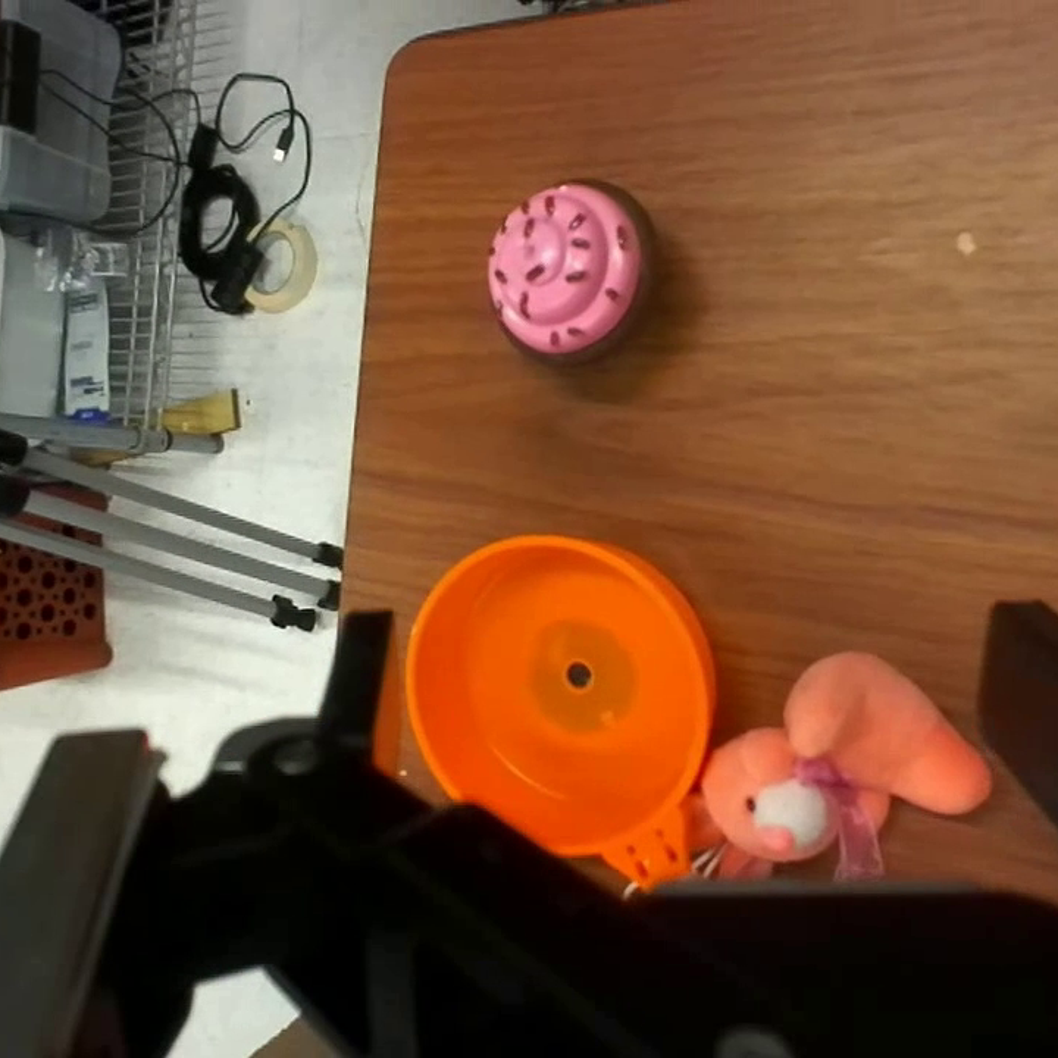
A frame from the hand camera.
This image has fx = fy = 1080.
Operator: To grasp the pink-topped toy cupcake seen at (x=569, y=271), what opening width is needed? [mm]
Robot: 42 millimetres
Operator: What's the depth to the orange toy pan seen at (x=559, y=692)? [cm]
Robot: 31.5 centimetres
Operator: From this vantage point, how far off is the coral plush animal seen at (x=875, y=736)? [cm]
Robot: 25.7 centimetres
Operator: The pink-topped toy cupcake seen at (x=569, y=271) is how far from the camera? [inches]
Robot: 10.8 inches
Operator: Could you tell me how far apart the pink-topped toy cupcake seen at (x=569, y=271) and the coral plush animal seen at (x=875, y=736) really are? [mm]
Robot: 137 millimetres
